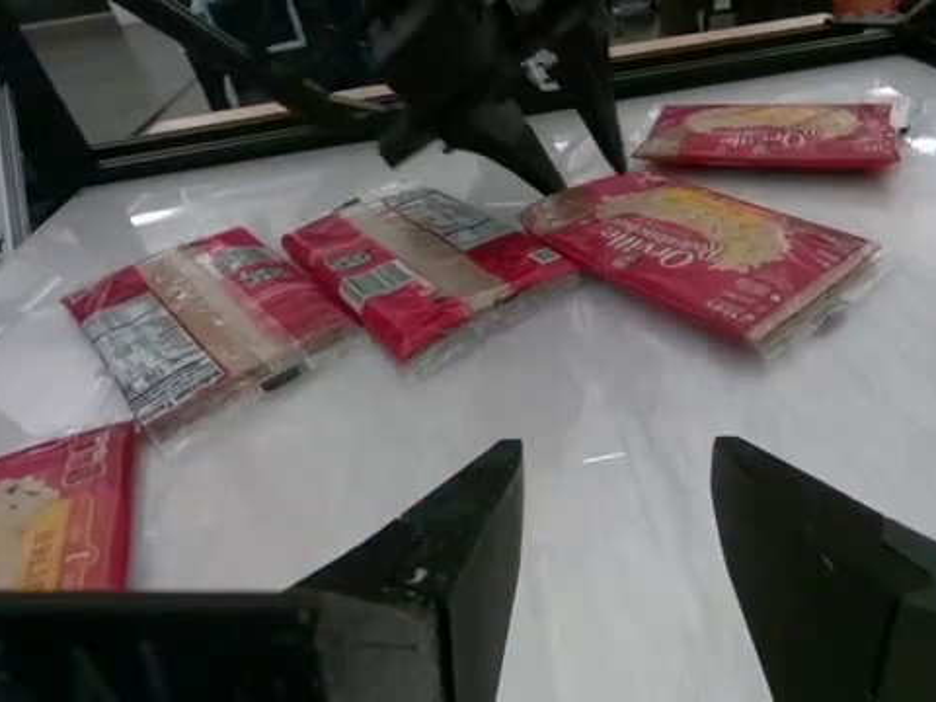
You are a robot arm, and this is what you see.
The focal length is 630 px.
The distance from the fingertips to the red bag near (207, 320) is 0.262 meters.
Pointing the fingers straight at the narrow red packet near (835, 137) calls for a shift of 0.162 meters to the right and 0.045 meters up.
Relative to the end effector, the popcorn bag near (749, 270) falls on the right.
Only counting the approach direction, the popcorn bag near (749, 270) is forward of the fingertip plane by 0.186 meters.
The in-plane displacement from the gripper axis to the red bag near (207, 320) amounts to 0.177 meters to the left and 0.035 meters down.
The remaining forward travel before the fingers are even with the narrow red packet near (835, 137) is 0.312 meters.
